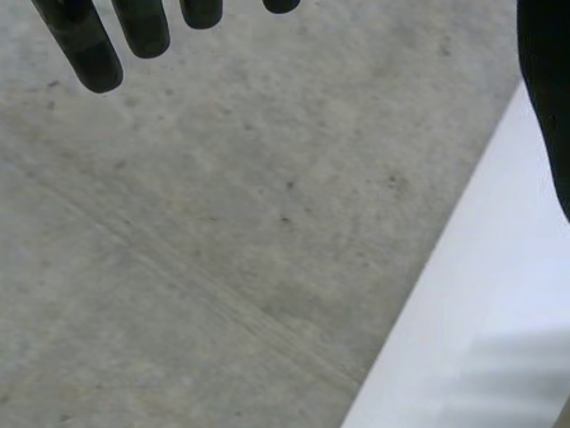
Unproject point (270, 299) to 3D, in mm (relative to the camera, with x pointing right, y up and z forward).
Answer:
(-14, -84, 492)

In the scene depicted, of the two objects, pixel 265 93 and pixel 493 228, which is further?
pixel 265 93

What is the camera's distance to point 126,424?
1.425 feet

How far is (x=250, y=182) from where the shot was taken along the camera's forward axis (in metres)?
0.522

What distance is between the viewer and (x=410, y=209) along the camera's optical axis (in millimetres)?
552

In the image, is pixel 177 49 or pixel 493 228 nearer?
pixel 493 228

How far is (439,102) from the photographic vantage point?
23.73 inches

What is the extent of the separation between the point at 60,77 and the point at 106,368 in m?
0.295

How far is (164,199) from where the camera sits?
1.636ft

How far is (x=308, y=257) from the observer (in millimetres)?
511

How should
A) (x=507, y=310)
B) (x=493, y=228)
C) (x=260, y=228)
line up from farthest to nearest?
(x=260, y=228), (x=493, y=228), (x=507, y=310)

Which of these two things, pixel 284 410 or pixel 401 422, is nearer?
pixel 401 422

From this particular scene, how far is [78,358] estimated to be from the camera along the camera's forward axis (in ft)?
1.448

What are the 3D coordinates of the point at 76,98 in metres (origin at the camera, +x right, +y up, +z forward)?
(-0.213, 0.118, 0.510)

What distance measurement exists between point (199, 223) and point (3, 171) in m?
0.190

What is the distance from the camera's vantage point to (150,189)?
1.636 feet

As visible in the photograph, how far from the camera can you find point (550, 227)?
0.328 metres

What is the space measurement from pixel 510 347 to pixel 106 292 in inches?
13.50

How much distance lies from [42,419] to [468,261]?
38.3 centimetres

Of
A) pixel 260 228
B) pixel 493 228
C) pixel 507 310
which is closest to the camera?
pixel 507 310

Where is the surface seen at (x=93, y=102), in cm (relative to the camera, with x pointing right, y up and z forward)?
(-19.6, 11.5, 51.2)

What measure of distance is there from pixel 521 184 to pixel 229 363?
1.000 feet

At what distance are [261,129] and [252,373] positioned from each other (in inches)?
9.92
